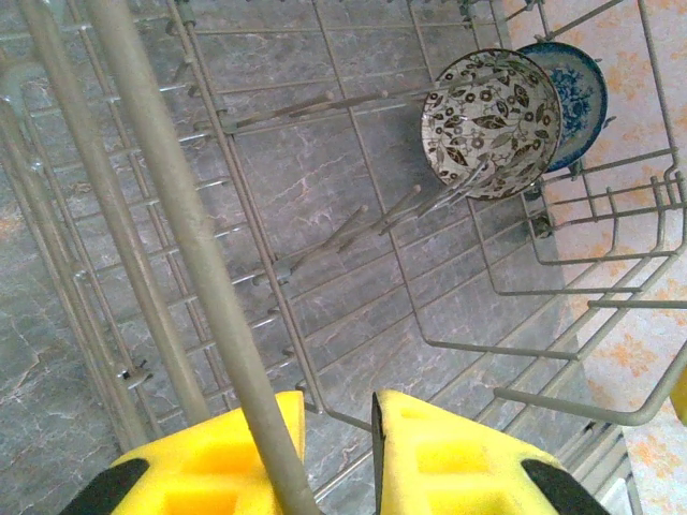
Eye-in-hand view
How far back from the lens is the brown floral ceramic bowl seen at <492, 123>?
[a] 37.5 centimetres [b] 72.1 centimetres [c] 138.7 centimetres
a
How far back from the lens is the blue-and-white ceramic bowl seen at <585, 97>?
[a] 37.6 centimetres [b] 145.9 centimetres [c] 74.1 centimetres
a
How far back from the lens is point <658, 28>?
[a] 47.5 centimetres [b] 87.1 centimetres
a
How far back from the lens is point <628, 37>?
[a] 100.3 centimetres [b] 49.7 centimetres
b
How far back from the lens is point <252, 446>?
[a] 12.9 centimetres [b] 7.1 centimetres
b
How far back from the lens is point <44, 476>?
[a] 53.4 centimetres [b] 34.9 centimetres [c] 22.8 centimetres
c
